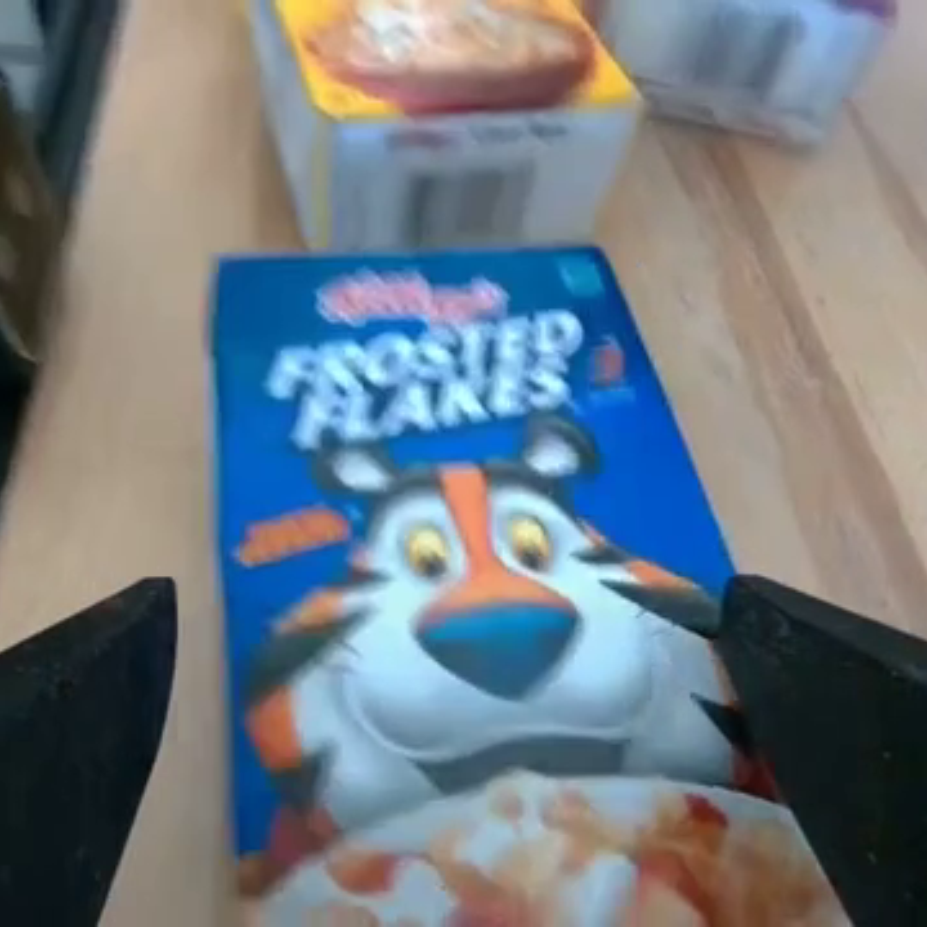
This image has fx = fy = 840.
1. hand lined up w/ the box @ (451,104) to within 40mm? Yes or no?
No.
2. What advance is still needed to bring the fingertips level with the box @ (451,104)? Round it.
Around 0.09m.
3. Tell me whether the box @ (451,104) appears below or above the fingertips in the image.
Above.
